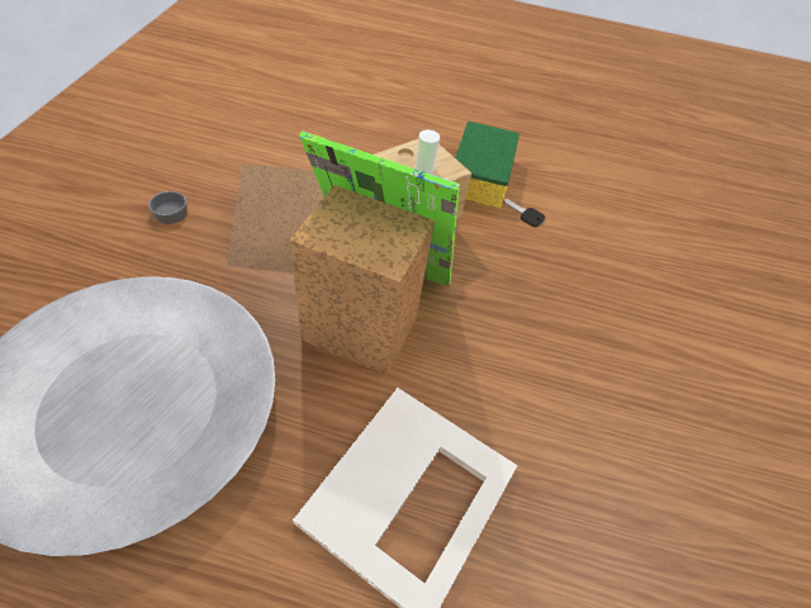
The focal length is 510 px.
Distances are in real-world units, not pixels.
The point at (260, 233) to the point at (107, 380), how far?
18.3 cm
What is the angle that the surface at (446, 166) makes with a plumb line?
90 deg
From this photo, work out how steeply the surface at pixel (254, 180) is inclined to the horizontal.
29 deg
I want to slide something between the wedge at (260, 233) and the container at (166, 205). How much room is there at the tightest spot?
5.5 cm
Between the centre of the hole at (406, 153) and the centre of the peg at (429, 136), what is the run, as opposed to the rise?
2.7 cm
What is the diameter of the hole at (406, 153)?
1.5 cm
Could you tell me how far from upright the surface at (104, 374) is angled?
90 deg
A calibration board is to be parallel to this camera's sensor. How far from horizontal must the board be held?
38 deg
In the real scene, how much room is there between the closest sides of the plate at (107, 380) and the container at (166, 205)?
8.6 cm
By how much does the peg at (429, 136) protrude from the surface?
3.5 cm
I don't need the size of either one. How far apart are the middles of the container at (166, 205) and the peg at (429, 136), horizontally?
24.9 cm
